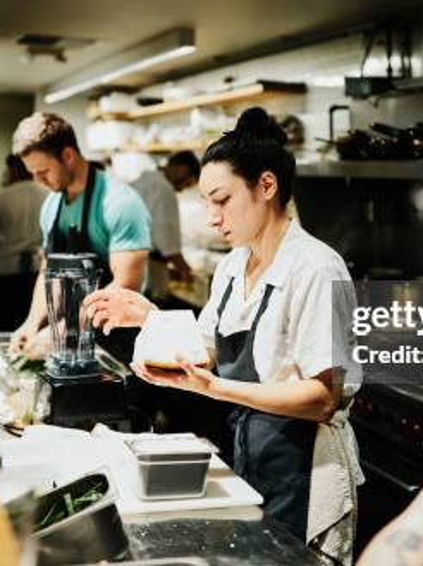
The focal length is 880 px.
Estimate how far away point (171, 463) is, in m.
1.828
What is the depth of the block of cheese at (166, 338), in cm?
212.7
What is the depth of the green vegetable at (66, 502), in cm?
163.8
